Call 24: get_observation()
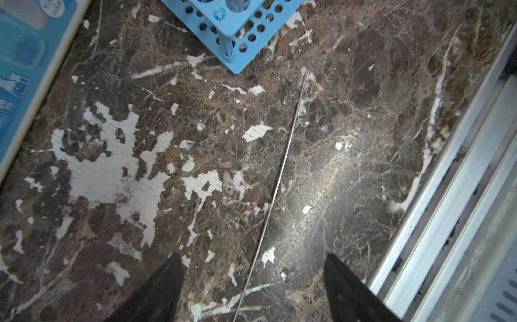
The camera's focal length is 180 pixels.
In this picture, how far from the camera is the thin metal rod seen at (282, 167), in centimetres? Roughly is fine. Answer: 17 cm.
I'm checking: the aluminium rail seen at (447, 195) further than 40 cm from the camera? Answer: No.
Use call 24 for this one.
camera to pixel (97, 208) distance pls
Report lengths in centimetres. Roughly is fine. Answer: 18 cm.
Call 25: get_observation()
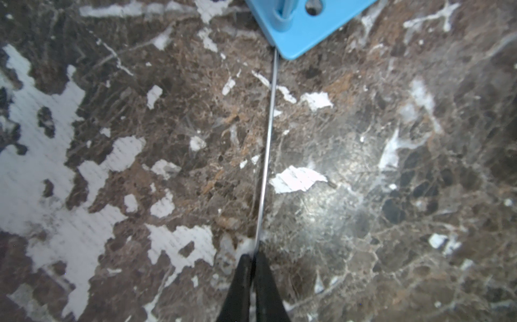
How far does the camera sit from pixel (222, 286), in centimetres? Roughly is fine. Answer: 10 cm.
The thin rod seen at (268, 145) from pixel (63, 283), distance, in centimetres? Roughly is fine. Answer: 14 cm.
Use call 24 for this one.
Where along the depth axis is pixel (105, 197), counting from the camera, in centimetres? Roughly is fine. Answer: 18 cm.
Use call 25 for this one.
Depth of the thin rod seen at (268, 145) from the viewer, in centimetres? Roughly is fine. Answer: 9 cm.
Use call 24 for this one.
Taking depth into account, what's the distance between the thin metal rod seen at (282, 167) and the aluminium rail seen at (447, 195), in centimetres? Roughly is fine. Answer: 15 cm.
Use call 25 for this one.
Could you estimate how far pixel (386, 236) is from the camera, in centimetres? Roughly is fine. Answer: 9 cm.
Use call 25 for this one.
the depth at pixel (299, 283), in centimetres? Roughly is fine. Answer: 10 cm.
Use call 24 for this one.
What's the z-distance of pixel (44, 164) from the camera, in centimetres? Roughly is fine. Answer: 18 cm.
